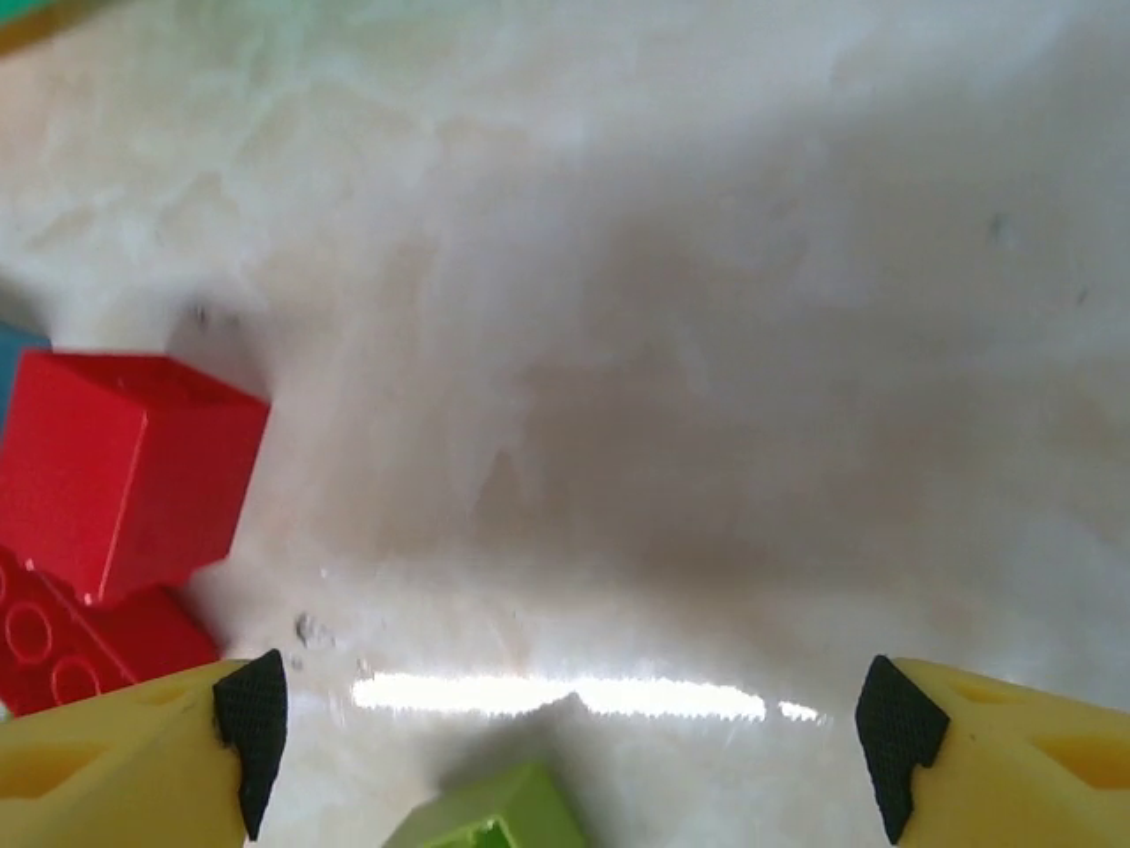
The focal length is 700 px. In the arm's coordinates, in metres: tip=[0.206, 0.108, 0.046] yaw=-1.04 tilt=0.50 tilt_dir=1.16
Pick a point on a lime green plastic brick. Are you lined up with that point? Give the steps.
Lime green plastic brick: pixel (516, 808)
Spot straight below the gripper: (632, 608)
Error right in the image ≈ -0.016 m
Error up in the image ≈ -0.032 m
Image right, in the arm's axes = (cos(yaw), sin(yaw)) = (cos(-1.04), sin(-1.04)) = (0.506, -0.862)
Image up, in the arm's axes = (-sin(yaw), cos(yaw)) = (0.862, 0.506)
Move = error right × image right + error up × image up = -0.016 × (0.506, -0.862) + (-0.032) × (0.862, 0.506) = (-0.036, -0.002) m
New position = tip + move = (0.206, 0.108) + (-0.036, -0.002) = (0.170, 0.106) m
Distance to move = √((-0.036)² + (-0.002)²) = 0.036 m
Lined up (within 0.02 m)? 0.036 ≥ 0.02, so no
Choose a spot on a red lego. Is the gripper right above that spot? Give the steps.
Red lego: pixel (128, 454)
Spot straight below the gripper: (632, 608)
Error right in the image ≈ -0.083 m
Error up in the image ≈ 0.030 m
Image right, in the arm's axes = (cos(yaw), sin(yaw)) = (cos(-1.04), sin(-1.04)) = (0.506, -0.862)
Image up, in the arm's axes = (-sin(yaw), cos(yaw)) = (0.862, 0.506)
Move = error right × image right + error up × image up = -0.083 × (0.506, -0.862) + 0.030 × (0.862, 0.506) = (-0.016, 0.087) m
New position = tip + move = (0.206, 0.108) + (-0.016, 0.087) = (0.190, 0.195) m
Distance to move = √((-0.016)² + 0.087²) = 0.088 m
Lined up (within 0.02 m)? 0.088 ≥ 0.02, so no
